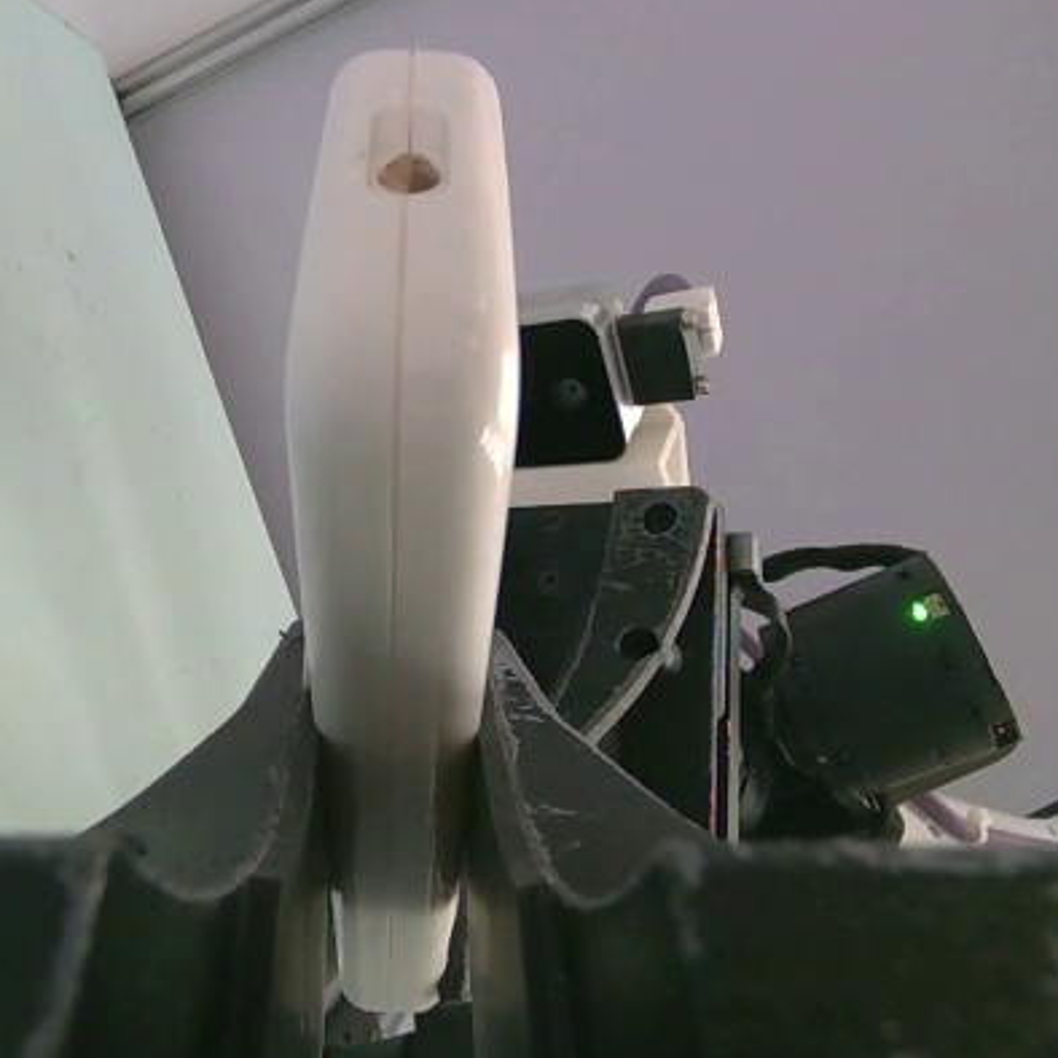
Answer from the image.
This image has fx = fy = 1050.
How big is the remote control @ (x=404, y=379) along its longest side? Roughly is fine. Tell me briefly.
Roughly 4 inches.
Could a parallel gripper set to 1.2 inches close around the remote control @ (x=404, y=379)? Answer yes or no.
Yes
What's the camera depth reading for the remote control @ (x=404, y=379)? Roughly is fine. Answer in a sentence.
It's 3 inches away.
